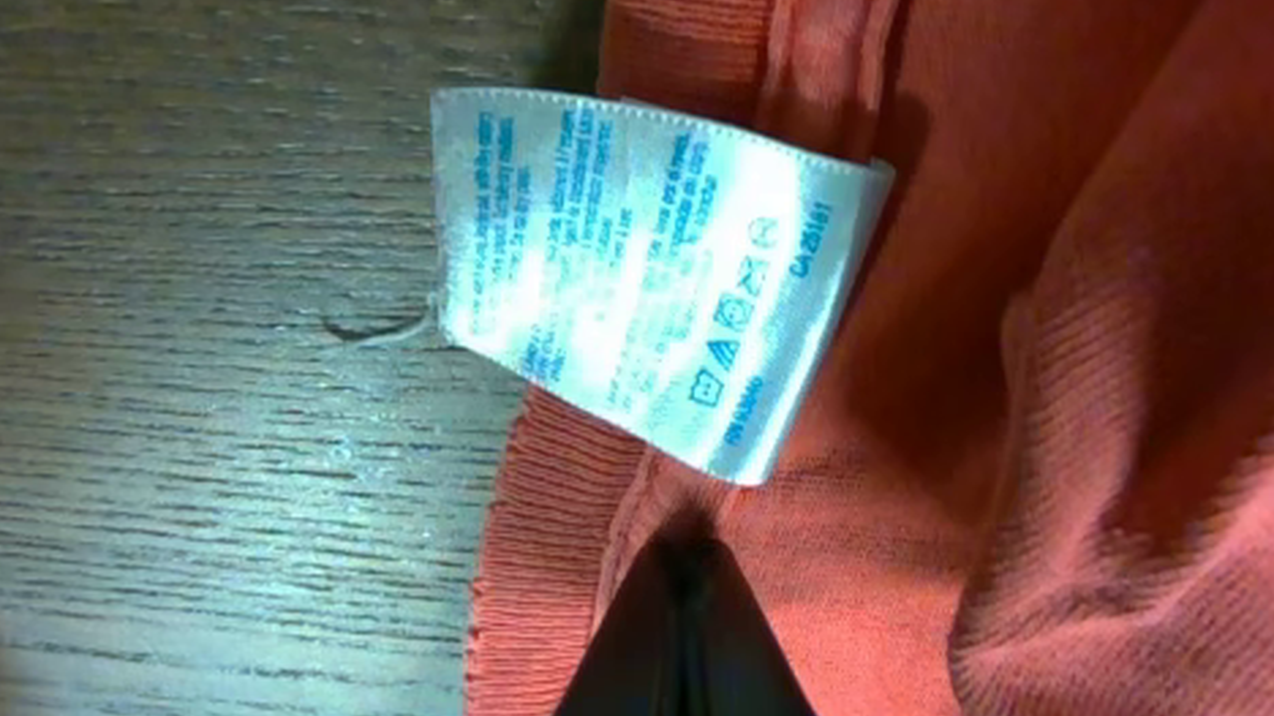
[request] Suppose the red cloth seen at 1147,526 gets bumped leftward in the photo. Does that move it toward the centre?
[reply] yes
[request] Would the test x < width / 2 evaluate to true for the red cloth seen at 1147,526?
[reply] no
